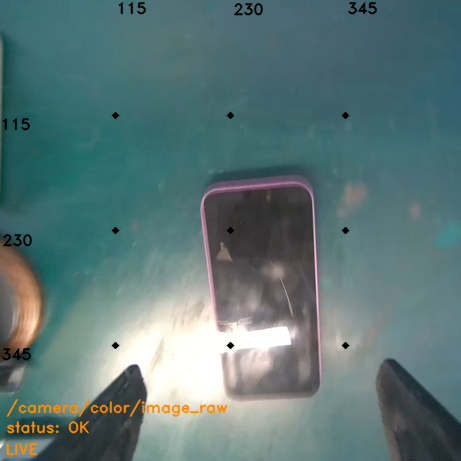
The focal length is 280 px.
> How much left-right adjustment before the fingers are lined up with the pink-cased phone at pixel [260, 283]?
0.2 in to the right
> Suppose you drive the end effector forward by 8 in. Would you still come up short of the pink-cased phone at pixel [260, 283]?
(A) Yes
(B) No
(B) No
